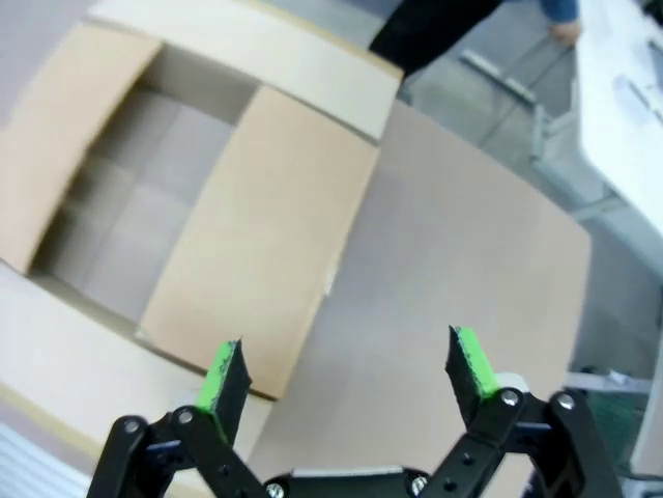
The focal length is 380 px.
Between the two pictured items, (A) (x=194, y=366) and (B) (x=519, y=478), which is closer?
(A) (x=194, y=366)

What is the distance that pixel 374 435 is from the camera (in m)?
0.406

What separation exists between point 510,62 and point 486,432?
2109 mm

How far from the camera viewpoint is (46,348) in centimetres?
24.1

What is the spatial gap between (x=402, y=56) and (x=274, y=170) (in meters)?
0.892

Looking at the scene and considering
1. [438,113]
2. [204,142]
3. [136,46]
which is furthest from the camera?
[438,113]

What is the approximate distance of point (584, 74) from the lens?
644 mm

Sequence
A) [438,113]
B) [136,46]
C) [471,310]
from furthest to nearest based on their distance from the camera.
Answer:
[438,113] → [471,310] → [136,46]

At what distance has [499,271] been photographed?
48.3 cm

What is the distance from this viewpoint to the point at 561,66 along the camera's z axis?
1.849 meters

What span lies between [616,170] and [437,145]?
469mm

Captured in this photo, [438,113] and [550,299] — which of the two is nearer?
[550,299]

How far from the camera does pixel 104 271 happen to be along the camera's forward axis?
0.353 meters

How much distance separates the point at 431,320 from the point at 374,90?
27.3cm

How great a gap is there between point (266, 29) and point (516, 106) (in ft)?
5.887

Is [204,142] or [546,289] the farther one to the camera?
[546,289]

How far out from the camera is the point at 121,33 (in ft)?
0.947

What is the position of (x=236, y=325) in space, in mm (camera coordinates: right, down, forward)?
(-73, 52, 283)

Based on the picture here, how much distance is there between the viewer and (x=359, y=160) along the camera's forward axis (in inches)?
13.17

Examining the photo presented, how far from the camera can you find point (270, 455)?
1.229ft

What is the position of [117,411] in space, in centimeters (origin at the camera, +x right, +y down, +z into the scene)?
(-17.2, 12.3, 25.2)

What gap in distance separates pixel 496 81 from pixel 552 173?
21.90 inches

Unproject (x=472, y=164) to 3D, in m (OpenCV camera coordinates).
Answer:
(0.201, -0.133, 0.499)
